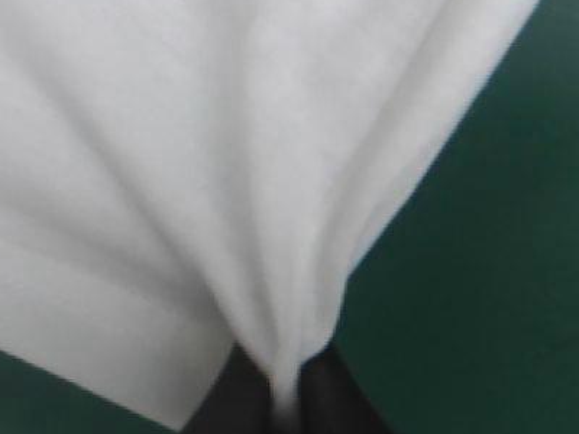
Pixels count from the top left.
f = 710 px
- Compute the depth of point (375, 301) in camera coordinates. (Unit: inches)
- 5.9in
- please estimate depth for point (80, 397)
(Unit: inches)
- 6.6in
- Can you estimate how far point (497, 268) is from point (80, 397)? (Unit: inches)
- 3.9in
